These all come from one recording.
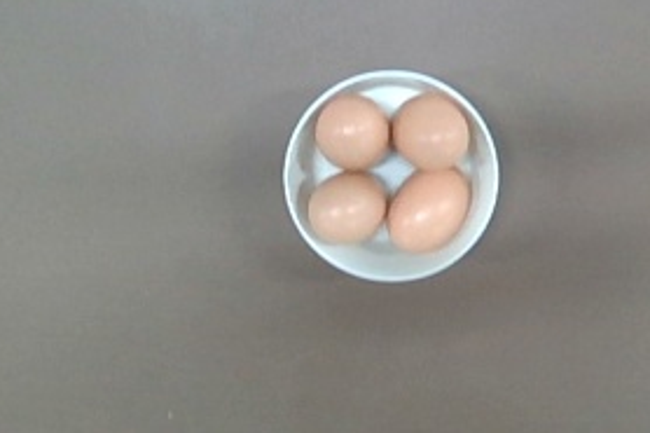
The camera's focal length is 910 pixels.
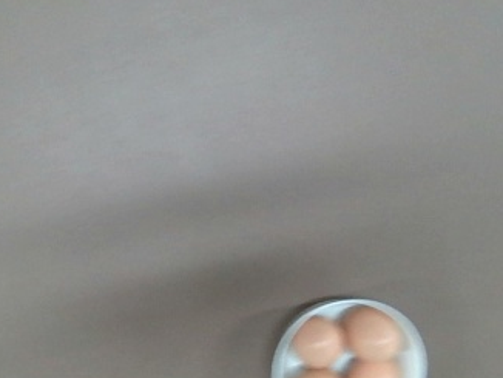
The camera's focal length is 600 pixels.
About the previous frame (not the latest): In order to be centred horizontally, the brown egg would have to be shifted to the left.
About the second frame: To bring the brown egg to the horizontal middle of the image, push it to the left.
